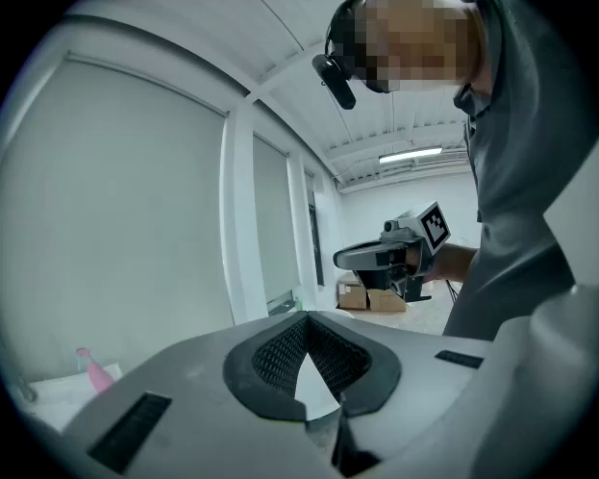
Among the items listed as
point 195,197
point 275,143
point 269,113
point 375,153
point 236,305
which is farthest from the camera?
point 375,153

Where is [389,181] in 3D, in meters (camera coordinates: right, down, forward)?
(2.181, -1.415, 3.035)

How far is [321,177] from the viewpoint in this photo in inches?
103.38

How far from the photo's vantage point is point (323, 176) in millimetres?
2707

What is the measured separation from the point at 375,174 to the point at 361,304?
320.4 centimetres

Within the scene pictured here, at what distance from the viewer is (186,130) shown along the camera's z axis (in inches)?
30.10

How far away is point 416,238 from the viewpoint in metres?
0.185

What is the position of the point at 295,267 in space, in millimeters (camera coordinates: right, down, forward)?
(-50, 365, 1838)

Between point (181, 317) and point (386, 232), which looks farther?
point (181, 317)

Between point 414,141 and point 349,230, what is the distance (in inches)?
98.13

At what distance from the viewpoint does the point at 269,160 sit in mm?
1615

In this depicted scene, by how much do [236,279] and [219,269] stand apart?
15.0 cm

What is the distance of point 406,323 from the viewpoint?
1.531m

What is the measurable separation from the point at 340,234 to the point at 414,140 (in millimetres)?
2264

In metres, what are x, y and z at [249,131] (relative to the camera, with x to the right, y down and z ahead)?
(-0.465, -1.003, 1.126)

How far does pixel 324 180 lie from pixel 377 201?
5.482ft

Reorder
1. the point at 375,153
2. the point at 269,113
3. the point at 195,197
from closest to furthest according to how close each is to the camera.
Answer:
the point at 195,197
the point at 269,113
the point at 375,153

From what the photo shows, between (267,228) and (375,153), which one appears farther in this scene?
(375,153)

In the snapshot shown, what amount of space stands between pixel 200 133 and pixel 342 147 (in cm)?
222.9

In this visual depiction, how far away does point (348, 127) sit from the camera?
1.826 meters

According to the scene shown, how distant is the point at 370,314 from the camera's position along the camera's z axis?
199.2cm

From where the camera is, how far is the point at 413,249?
18.9 centimetres

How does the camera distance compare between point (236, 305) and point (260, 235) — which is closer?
point (236, 305)
